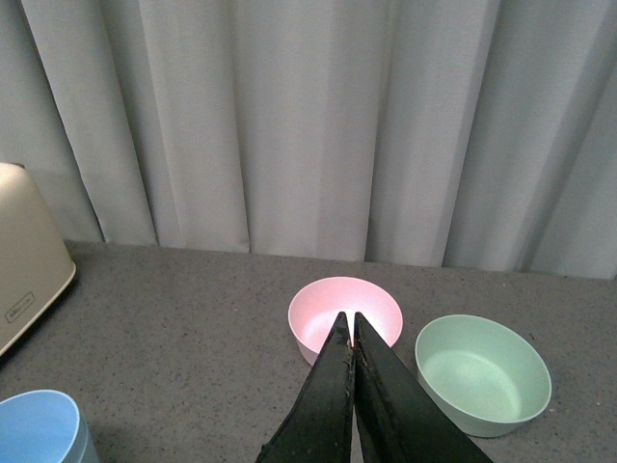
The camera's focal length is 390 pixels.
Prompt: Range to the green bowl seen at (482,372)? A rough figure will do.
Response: 0.39 metres.

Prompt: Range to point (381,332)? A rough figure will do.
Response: 0.42 metres.

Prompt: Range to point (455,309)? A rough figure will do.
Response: 0.48 metres.

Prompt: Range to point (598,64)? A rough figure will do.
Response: 0.41 metres.

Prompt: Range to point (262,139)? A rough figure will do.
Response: 0.49 metres.

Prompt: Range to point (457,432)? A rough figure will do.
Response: 0.06 metres.

